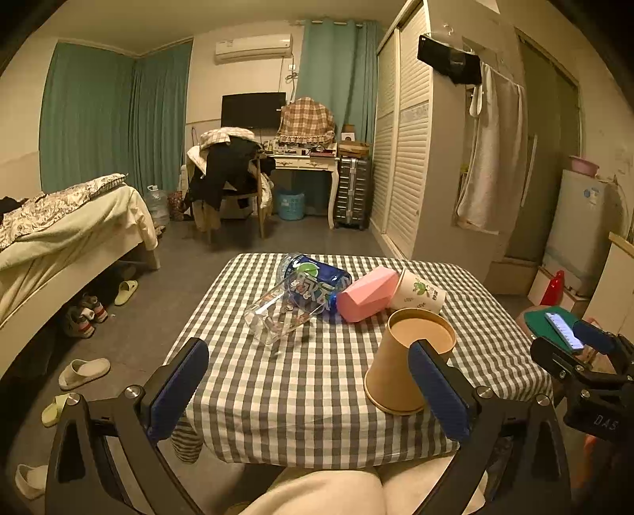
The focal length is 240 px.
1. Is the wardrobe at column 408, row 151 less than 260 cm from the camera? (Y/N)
Y
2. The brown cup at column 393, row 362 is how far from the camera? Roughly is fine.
20 cm
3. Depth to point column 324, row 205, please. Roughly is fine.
260 cm
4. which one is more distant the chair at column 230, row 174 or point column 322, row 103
point column 322, row 103
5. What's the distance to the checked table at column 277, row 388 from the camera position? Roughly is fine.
25 cm
